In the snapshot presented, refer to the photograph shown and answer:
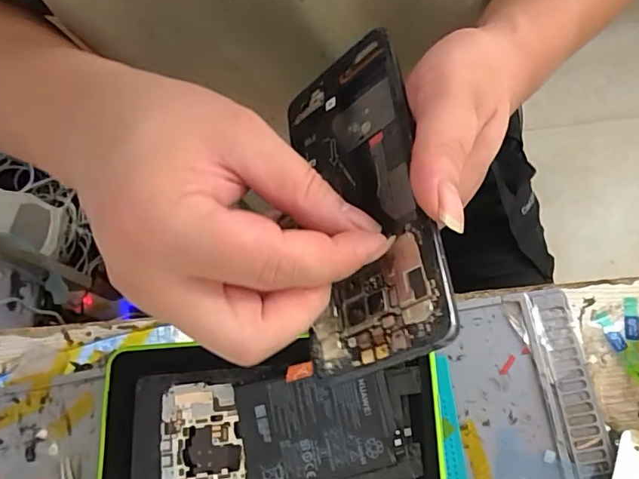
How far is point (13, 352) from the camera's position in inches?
13.91

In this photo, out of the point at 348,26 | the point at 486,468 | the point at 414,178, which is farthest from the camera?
the point at 348,26

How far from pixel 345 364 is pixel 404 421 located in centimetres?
9.2

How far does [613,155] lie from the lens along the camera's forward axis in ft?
3.600

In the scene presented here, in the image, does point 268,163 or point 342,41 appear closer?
point 268,163

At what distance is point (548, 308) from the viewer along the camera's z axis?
0.297 metres

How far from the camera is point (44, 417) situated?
32.6cm

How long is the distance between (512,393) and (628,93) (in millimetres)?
1163

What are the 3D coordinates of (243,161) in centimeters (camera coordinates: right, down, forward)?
(-2.7, -2.9, 18.8)

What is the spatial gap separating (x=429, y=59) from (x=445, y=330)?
0.117 meters

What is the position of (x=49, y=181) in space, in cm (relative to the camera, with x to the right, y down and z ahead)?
(-48.7, -10.5, 98.3)

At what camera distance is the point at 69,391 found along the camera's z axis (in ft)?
1.082

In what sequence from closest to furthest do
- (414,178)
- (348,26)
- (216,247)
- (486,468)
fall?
(216,247), (414,178), (486,468), (348,26)

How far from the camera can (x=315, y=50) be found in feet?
1.034

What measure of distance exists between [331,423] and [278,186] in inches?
5.80

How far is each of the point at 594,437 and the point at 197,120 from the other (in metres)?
0.268

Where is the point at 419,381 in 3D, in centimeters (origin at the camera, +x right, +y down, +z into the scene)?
(5.7, 8.0, 27.4)

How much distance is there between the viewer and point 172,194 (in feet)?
0.547

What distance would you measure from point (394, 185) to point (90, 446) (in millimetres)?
247

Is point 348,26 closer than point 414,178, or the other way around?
point 414,178

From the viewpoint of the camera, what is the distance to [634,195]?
102.5 centimetres

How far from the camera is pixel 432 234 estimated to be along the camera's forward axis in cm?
18.8

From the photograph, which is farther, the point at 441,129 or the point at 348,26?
the point at 348,26
